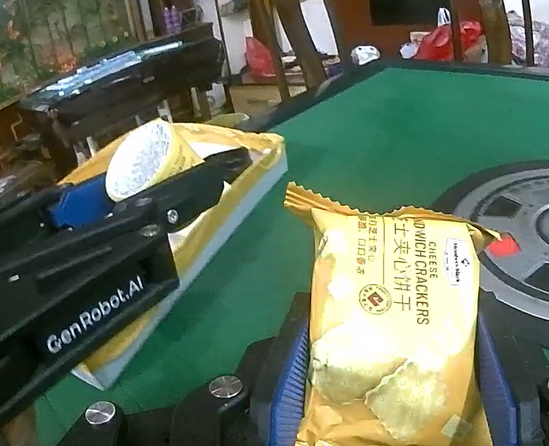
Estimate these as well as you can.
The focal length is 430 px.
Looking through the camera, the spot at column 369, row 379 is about 9.4cm away.
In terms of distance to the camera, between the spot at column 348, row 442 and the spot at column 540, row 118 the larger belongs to the spot at column 540, row 118.
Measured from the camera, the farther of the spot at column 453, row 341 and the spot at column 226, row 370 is the spot at column 226, row 370.
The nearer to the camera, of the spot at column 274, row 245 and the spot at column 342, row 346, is the spot at column 342, row 346.
